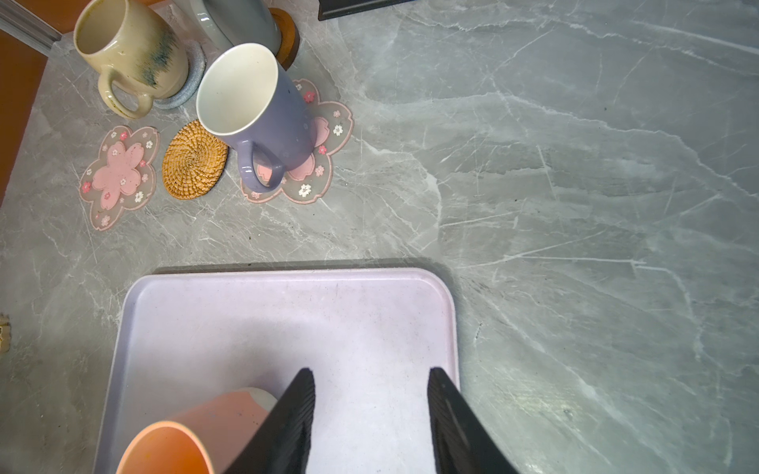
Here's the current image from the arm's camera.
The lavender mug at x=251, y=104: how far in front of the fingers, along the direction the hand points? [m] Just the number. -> 0.251
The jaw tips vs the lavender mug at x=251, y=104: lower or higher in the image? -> lower
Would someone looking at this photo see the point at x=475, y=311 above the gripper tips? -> yes
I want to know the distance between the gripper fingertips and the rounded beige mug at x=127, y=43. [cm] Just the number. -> 43.0
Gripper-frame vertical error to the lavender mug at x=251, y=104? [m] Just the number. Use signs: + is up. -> 0.074
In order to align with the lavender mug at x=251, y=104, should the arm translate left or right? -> left
